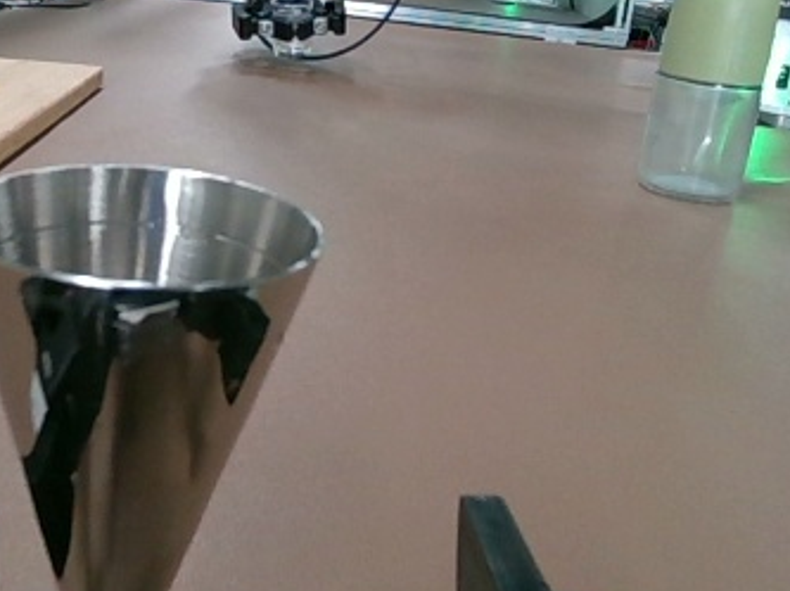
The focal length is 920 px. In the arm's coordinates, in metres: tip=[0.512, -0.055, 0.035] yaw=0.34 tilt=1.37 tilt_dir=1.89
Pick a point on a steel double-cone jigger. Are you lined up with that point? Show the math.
Steel double-cone jigger: at (131, 380)
Where the gripper would land, going straight down: below the picture
Error right in the picture ≈ -0.010 m
Error up in the picture ≈ -0.050 m, after correcting for the viewing angle (in raw pixels, the point is above the landing spot)
Picture right, in the arm's axes = (cos(yaw), sin(yaw)) = (cos(0.34), sin(0.34)) = (0.943, 0.333)
Picture up, in the arm's axes = (-sin(yaw), cos(yaw)) = (-0.333, 0.943)
Move = error right × picture right + error up × picture up = -0.010 × (0.943, 0.333) + (-0.050) × (-0.333, 0.943) = (0.007, -0.050) m
Target = tip + move = (0.512, -0.055) + (0.007, -0.050) = (0.519, -0.105) m
Distance to move = √(0.007² + (-0.050)²) = 0.050 m
Lined up (within 0.02 m)? 0.050 ≥ 0.02, so no
